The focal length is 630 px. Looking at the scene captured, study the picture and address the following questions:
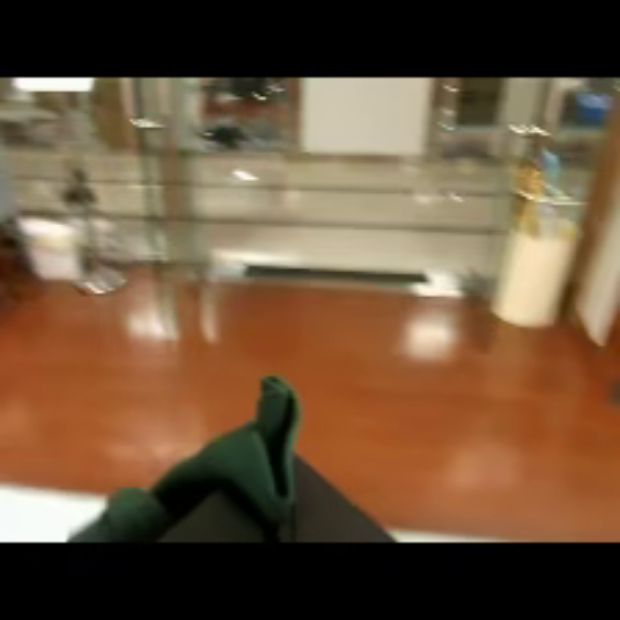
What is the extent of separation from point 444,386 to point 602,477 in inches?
11.18

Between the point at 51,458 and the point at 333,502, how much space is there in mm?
914

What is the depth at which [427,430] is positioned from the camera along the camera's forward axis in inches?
40.26

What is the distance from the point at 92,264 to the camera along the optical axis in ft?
5.04

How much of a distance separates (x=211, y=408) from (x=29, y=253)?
69.1cm

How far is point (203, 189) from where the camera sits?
4.836 feet

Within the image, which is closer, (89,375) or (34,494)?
(34,494)

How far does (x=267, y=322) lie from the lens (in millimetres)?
1307

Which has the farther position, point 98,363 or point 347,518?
point 98,363

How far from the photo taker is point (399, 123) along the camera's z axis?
1326 millimetres

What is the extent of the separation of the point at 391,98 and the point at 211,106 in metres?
0.38

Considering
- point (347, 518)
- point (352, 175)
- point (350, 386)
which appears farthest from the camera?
point (352, 175)

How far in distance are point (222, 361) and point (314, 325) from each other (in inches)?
8.56

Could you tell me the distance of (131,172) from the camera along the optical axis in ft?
4.69

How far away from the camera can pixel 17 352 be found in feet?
4.02

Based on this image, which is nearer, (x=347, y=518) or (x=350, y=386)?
(x=347, y=518)

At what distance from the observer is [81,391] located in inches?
44.18

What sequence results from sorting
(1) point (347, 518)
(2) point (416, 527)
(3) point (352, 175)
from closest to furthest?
(1) point (347, 518), (2) point (416, 527), (3) point (352, 175)

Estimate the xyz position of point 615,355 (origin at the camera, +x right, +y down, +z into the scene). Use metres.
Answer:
(0.648, 0.019, 1.189)

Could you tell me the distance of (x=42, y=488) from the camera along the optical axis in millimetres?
928

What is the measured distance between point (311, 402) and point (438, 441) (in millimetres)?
219

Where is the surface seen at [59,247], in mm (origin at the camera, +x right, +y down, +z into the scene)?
(-484, -226, 1469)

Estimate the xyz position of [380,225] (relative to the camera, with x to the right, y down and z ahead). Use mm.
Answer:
(259, -278, 1470)
